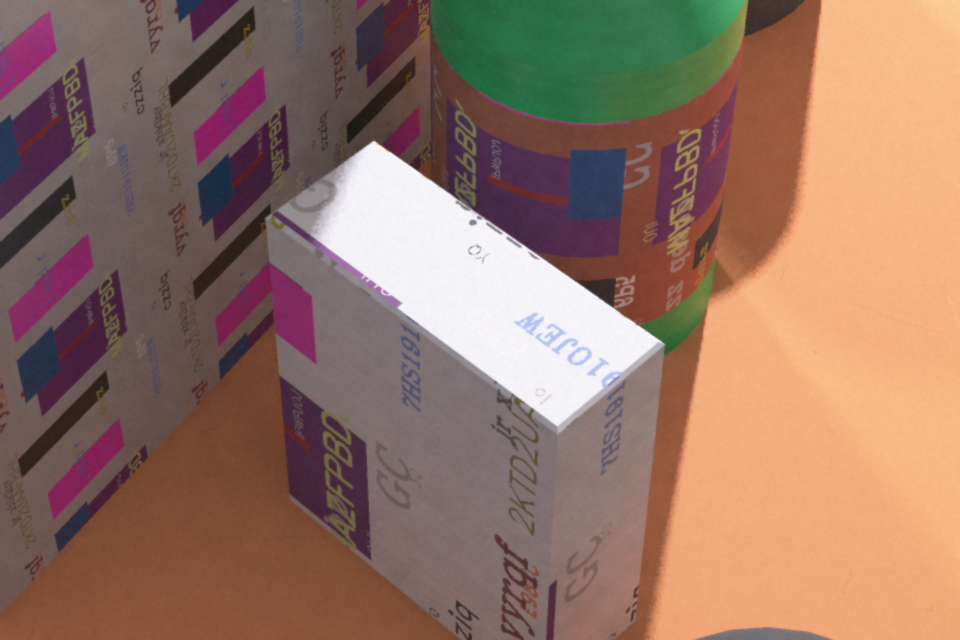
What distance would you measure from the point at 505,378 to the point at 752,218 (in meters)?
0.158

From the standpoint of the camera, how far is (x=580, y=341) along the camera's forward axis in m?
0.395

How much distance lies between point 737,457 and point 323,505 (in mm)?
88

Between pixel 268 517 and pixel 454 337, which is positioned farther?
pixel 268 517

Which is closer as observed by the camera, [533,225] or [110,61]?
[110,61]

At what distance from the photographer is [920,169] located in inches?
21.39

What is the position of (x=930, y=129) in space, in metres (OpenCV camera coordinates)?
(0.107, -0.045, 0.552)

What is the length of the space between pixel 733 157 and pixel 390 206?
5.96 inches

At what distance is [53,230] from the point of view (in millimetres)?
415

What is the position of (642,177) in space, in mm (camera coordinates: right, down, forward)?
(32, -28, 456)

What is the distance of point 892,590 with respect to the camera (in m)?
0.465

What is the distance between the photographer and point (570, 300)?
0.401 meters

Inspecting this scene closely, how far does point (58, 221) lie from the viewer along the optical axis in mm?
415

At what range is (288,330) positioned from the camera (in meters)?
0.433

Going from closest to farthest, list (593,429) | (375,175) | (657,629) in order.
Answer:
(593,429) → (375,175) → (657,629)

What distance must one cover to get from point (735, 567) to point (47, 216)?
0.156m

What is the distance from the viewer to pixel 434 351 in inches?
15.62
